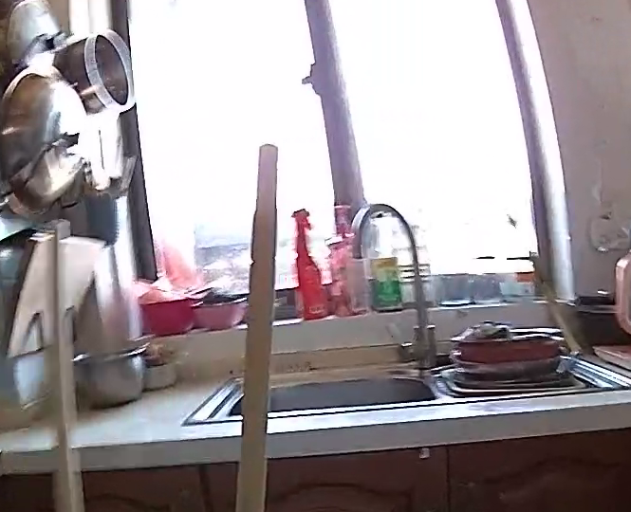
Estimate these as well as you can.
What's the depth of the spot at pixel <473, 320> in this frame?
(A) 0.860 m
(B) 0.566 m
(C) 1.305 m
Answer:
(C)
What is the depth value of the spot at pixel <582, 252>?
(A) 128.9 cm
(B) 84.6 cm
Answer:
(A)
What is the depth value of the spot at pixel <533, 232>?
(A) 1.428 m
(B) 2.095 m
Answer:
(A)
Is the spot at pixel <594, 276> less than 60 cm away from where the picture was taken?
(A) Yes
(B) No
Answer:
(B)
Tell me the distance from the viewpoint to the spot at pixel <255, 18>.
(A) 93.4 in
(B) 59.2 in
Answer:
(B)
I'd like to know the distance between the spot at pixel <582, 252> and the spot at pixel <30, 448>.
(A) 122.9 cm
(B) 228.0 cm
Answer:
(A)
